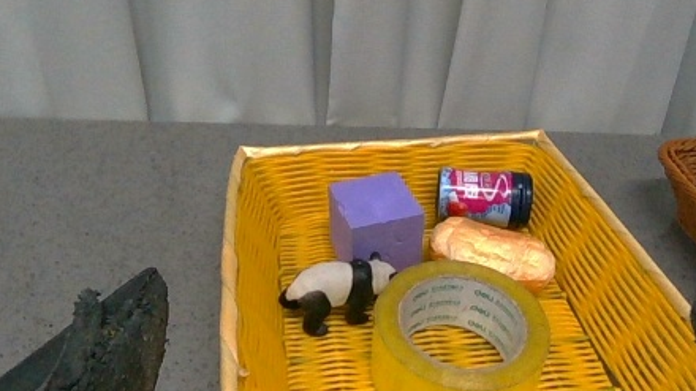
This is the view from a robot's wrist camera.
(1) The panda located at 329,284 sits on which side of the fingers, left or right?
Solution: From what I can see, left.
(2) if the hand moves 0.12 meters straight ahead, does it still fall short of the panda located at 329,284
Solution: yes
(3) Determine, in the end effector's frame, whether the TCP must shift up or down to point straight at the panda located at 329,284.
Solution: Move down.
